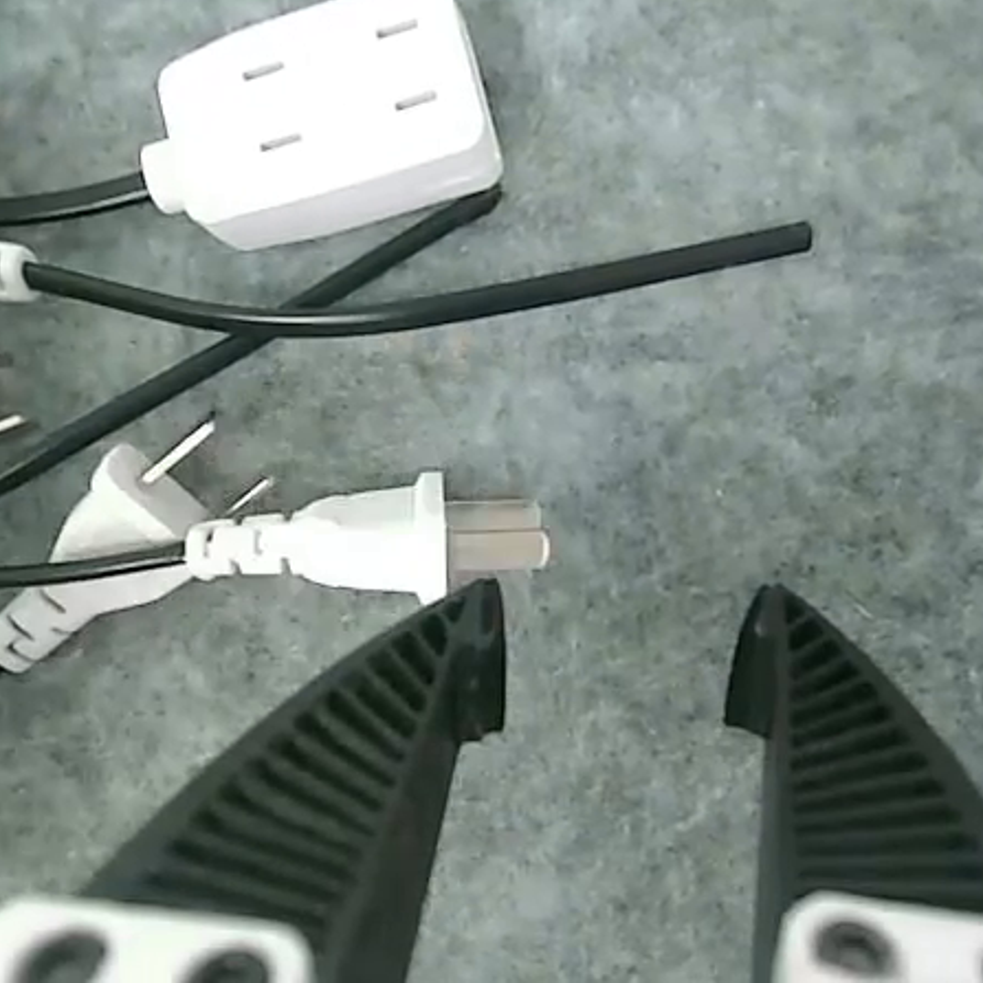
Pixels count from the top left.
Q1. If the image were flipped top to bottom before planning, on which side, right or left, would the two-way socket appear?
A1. left

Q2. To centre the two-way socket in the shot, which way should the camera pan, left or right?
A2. left

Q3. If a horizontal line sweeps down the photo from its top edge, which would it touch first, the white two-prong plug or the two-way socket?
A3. the two-way socket

